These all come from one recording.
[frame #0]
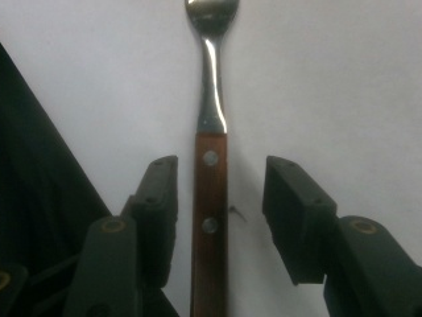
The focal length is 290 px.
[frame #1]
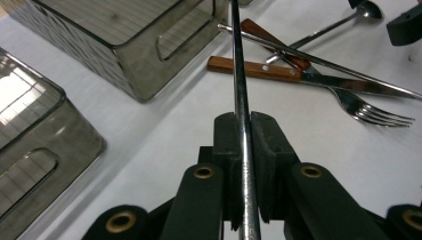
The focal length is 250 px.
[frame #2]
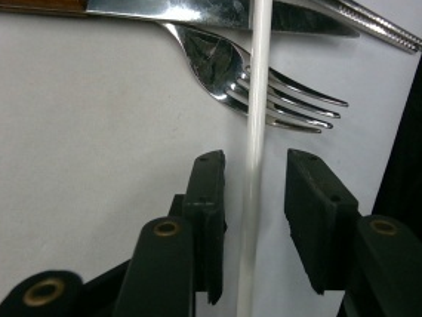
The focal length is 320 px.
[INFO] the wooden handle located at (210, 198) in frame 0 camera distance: 11.5 cm
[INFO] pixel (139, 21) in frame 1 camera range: 31.1 cm
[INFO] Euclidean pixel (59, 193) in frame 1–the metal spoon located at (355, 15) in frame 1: 35.9 cm
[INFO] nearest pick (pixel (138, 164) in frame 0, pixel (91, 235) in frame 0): Pixel (91, 235) in frame 0
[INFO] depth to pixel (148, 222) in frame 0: 7.3 cm
